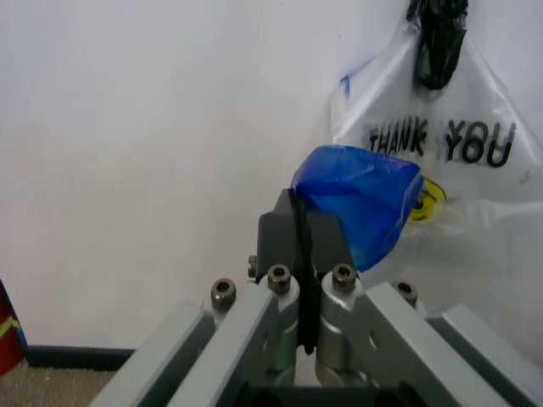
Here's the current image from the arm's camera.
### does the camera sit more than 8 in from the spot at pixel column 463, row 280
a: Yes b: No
a

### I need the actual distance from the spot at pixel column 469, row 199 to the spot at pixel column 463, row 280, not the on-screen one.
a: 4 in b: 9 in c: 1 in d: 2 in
a

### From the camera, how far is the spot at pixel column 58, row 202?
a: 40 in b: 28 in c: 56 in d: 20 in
d

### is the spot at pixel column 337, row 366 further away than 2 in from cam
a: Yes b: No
a

